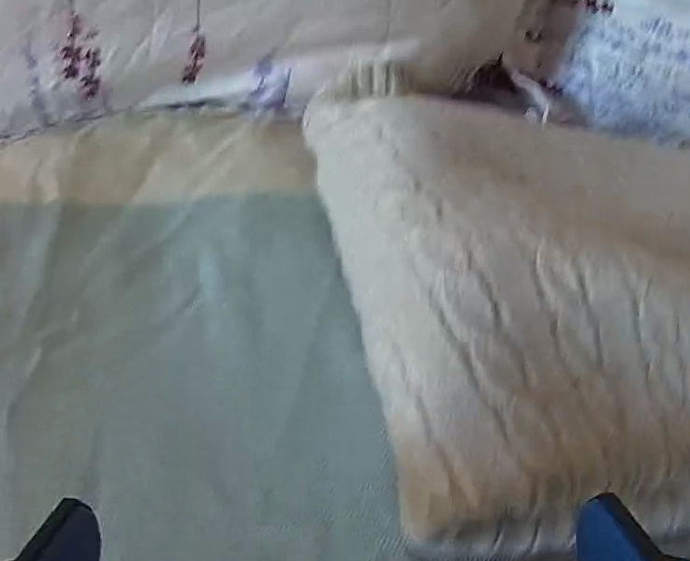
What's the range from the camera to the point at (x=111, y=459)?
14.8 cm

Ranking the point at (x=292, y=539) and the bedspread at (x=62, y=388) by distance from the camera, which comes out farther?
the bedspread at (x=62, y=388)

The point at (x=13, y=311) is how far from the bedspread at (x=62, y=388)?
4.3 cm

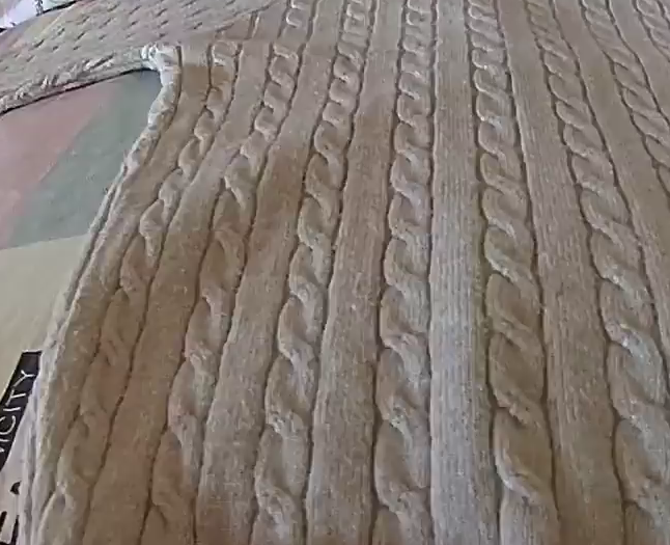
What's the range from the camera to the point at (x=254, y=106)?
23.7 cm

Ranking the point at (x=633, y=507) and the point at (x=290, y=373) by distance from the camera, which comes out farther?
the point at (x=290, y=373)

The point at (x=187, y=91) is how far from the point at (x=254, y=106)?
3.8 cm

